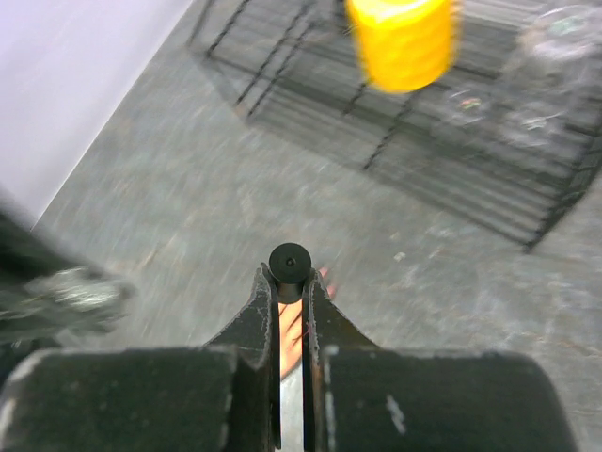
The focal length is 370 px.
[request] Is the distance from the camera to the surface at column 319, row 270 smaller than the distance from the camera to the surface at column 415, row 27?
[reply] No.
[request] Looking at this photo, what's the depth of the surface at column 189, row 314? Answer in a sentence.
[reply] In camera coordinates, the surface at column 189, row 314 has a depth of 51.7 centimetres.
[request] From where this photo was taken, how far away is the surface at column 308, row 110? Answer in a sentence.
[reply] The distance between the lens and the surface at column 308, row 110 is 55.6 centimetres.
[request] How far off is the surface at column 244, row 298 from the surface at column 419, row 152? Answer in a sentence.
[reply] The segment joining the surface at column 419, row 152 and the surface at column 244, row 298 has a length of 30.2 centimetres.
[request] Find the distance between the surface at column 514, row 34 and the camera. Answer in a sentence.
[reply] Measured from the camera, the surface at column 514, row 34 is 48.0 centimetres away.
[request] Judging from the image, how far is the surface at column 514, row 34 from the surface at column 415, row 27? Answer in a sentence.
[reply] The actual distance between the surface at column 514, row 34 and the surface at column 415, row 27 is close to 29.0 centimetres.
